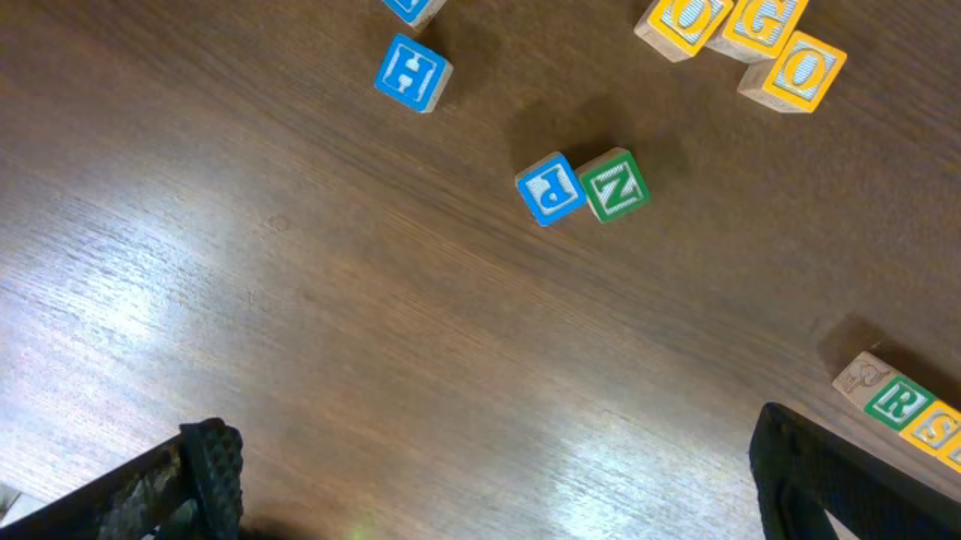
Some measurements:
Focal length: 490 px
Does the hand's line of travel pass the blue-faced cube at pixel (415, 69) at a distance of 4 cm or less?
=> no
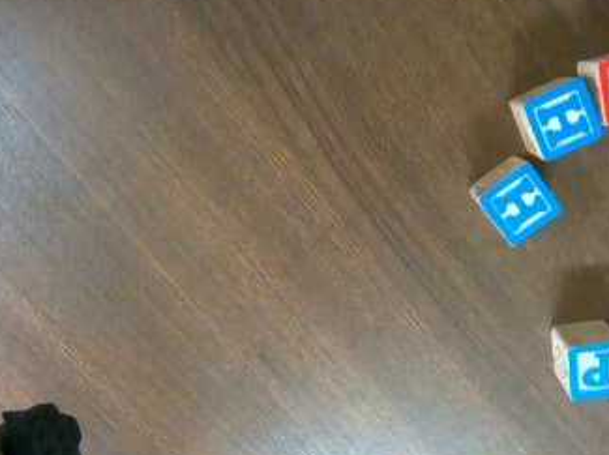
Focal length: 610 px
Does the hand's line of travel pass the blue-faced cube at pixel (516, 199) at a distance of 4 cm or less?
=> no
